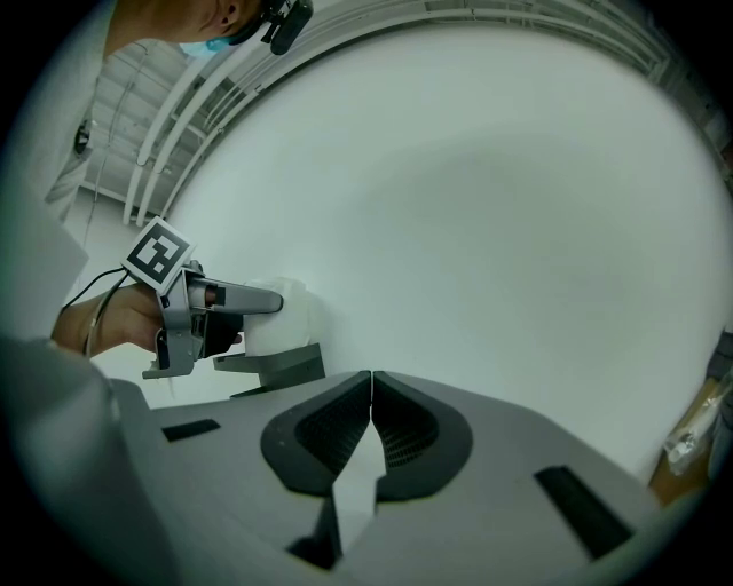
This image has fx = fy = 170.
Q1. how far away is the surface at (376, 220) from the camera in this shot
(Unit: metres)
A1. That's 0.237 m.

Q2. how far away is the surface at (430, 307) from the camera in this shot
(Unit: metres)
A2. That's 0.198 m.

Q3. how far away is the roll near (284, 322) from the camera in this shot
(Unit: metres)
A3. That's 0.207 m.

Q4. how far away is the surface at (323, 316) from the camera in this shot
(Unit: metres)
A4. That's 0.247 m.

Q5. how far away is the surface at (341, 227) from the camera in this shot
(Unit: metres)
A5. That's 0.256 m.

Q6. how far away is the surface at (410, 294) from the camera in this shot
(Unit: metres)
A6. That's 0.208 m.

